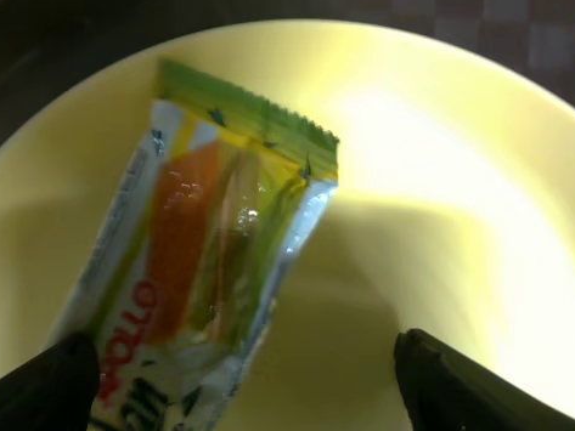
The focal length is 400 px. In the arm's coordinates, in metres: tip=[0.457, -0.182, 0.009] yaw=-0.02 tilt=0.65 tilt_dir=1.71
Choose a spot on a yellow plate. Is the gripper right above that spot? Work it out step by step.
Yellow plate: pixel (467, 248)
Where the gripper would land: (242, 351)
Offset right in the picture ≈ 0.058 m
Offset up in the picture ≈ 0.026 m
Picture right, in the arm's axes = (cos(yaw), sin(yaw)) = (cos(-0.02), sin(-0.02)) = (1.000, -0.020)
Picture up, in the arm's axes = (-sin(yaw), cos(yaw)) = (0.020, 1.000)
Move = offset right × picture right + offset up × picture up = 0.058 × (1.000, -0.020) + 0.026 × (0.020, 1.000) = (0.059, 0.025) m
Goal = tip + move = (0.457, -0.182) + (0.059, 0.025) = (0.516, -0.157) m
Length of the move = √(0.059² + 0.025²) = 0.064 m
Lined up (within 0.02 m)? 0.064 ≥ 0.02, so no
